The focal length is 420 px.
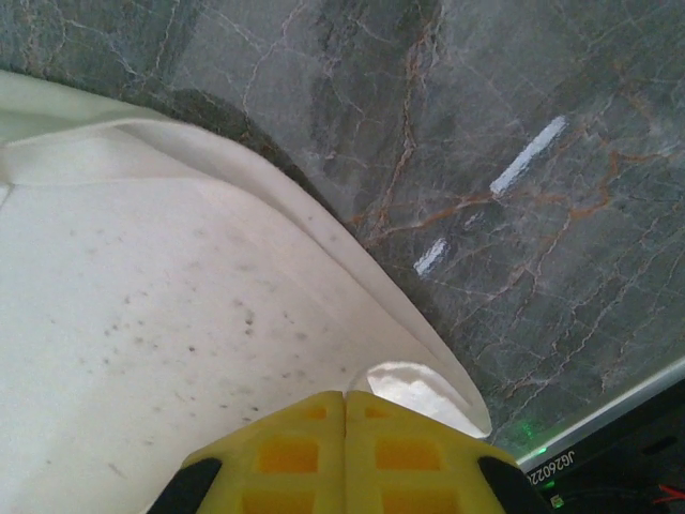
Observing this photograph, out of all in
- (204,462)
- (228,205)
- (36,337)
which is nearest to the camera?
(204,462)

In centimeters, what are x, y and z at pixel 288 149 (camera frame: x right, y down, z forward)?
(-2.0, -3.6, 14.6)

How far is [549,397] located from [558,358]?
0.97 inches

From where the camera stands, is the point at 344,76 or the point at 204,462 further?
the point at 344,76

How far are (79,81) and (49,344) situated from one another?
130 mm

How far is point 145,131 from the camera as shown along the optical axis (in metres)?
0.134

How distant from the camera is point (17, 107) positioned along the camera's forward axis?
0.453 ft

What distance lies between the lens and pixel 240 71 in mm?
135

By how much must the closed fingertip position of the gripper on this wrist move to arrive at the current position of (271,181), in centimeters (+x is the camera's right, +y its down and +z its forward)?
(-2.7, -6.0, 5.3)

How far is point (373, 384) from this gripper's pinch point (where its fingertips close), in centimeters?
9.6

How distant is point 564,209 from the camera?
5.86 inches

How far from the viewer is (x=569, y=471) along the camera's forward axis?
0.209 meters

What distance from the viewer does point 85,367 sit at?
0.677 feet

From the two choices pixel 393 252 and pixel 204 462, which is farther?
pixel 393 252

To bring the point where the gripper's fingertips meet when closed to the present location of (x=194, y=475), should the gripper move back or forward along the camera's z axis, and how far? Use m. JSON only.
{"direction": "back", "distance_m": 0.034}

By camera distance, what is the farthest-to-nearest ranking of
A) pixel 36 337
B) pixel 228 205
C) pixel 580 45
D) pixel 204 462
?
pixel 36 337 → pixel 228 205 → pixel 580 45 → pixel 204 462

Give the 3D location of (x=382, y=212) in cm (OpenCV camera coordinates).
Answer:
(1.3, -1.5, 15.5)

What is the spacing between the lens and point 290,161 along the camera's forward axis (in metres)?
0.149

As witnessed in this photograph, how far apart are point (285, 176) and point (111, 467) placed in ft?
0.684

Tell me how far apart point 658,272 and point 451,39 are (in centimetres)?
11.8

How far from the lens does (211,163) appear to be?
14.2 cm

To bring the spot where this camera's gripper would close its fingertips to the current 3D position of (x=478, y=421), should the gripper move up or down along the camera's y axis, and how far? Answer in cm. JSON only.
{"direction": "down", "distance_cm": 4.0}

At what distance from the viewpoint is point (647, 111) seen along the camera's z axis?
13.1 centimetres

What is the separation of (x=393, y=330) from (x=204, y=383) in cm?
9.7

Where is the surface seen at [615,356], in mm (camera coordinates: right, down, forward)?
(116, 44, 179)

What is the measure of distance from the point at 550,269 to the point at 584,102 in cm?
6.2
